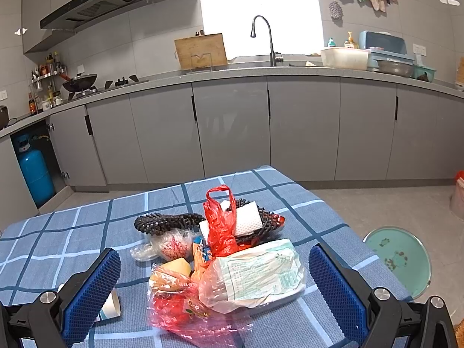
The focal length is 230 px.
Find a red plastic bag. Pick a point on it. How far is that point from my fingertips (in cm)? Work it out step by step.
Where the fingertips would meet: pixel (212, 242), depth: about 13.1 cm
Red plastic bag: pixel (222, 221), depth: about 37.7 cm
Ahead = object depth - fingertip depth = 37.7 - 13.1 = 24.6 cm
Right of the fingertips: about 1.6 cm
Down from the fingertips: about 2.9 cm
Straight-line distance = sqrt(ahead^2 + right^2 + down^2) = sqrt(24.6^2 + 1.6^2 + 2.9^2) = 24.8 cm
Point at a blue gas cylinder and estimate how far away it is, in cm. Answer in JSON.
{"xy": [32, 163], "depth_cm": 145.2}
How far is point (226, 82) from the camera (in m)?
1.203
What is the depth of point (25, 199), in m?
1.299
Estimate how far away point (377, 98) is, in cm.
104.4
